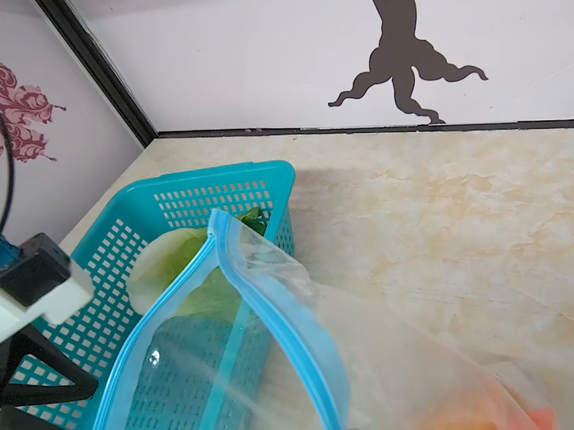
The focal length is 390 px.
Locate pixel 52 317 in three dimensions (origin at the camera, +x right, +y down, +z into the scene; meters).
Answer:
(-0.146, 0.062, 0.267)

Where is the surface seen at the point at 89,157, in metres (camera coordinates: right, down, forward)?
(-0.384, -0.105, 0.843)

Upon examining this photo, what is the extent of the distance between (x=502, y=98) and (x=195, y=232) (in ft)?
1.480

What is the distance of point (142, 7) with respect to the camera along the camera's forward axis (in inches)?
27.98

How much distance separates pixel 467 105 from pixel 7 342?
57.9 centimetres

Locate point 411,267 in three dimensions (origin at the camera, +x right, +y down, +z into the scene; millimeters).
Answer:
(140, 55, 417)

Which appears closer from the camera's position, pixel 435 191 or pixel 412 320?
pixel 412 320

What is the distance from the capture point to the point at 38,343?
320 millimetres

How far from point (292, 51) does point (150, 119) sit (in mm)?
403

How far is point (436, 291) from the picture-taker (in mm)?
386

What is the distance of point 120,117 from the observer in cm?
89.2

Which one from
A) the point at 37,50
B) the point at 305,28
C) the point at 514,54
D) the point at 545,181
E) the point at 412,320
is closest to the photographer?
the point at 412,320

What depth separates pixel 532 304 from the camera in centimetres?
33.6

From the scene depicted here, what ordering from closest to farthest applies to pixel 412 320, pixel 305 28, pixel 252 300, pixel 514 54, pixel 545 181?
pixel 252 300 < pixel 412 320 < pixel 545 181 < pixel 514 54 < pixel 305 28

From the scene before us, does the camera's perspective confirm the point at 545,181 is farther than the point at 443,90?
No

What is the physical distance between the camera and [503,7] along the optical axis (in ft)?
1.511

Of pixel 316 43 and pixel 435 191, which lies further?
pixel 316 43

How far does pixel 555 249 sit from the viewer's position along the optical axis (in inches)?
14.21

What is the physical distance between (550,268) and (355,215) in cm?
23.5

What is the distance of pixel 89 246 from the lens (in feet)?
1.616

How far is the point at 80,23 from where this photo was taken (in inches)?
31.19

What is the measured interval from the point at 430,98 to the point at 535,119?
6.00 inches

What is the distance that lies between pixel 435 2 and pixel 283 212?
0.332 meters
